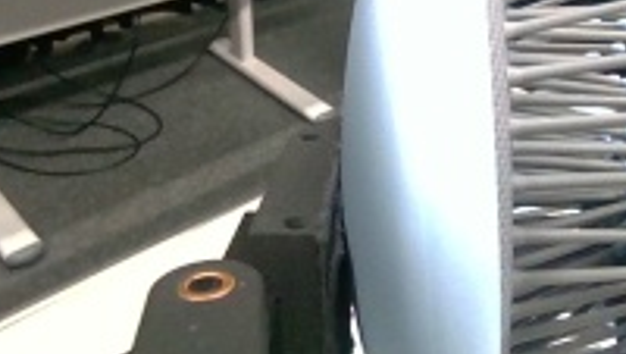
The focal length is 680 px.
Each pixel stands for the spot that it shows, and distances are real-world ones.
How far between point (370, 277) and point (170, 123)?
5.496 ft

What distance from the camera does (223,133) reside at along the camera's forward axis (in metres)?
1.677

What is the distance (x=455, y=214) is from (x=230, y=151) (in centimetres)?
157.0

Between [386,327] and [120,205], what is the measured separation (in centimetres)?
146.9

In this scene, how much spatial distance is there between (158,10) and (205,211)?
89.1 centimetres

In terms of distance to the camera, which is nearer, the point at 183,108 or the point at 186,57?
the point at 183,108

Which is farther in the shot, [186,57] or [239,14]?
[186,57]

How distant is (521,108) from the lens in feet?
0.301

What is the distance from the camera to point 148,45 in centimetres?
199.9

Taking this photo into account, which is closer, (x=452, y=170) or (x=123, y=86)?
(x=452, y=170)

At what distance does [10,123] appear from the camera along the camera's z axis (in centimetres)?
170.0

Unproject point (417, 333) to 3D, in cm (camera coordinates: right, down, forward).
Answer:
(1.1, 1.5, 6.8)

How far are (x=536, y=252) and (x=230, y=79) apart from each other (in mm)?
1812

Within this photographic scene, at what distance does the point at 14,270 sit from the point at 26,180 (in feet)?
0.855

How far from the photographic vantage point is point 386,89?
69 mm

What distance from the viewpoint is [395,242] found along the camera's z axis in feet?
0.221

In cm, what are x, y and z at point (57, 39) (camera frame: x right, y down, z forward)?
(-68.1, -37.7, 193.9)

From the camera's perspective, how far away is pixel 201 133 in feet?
5.502

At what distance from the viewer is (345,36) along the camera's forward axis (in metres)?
2.047

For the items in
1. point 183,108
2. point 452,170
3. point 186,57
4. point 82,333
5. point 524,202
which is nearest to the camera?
point 452,170

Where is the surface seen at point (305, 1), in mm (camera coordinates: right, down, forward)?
(-20, -576, 2225)

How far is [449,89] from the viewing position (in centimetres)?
6.7

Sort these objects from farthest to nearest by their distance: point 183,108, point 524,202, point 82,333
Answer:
point 183,108 → point 82,333 → point 524,202
